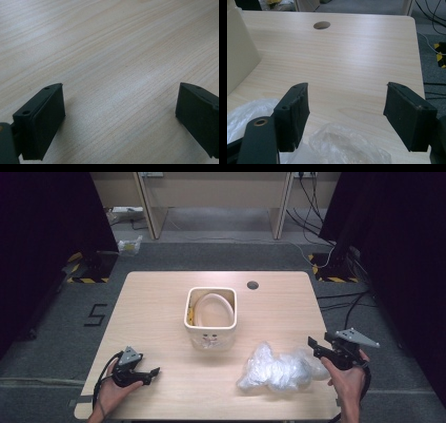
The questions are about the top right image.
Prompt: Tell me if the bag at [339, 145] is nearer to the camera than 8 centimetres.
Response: No

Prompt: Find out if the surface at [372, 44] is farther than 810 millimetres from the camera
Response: No

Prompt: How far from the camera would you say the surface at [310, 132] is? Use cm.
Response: Somewhere near 22 centimetres.

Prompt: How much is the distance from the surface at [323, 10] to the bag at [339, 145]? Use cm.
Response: 218 centimetres

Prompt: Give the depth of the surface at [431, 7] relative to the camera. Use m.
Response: Close to 1.92 metres.

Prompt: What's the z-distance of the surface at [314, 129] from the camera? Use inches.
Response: It's 9 inches away.

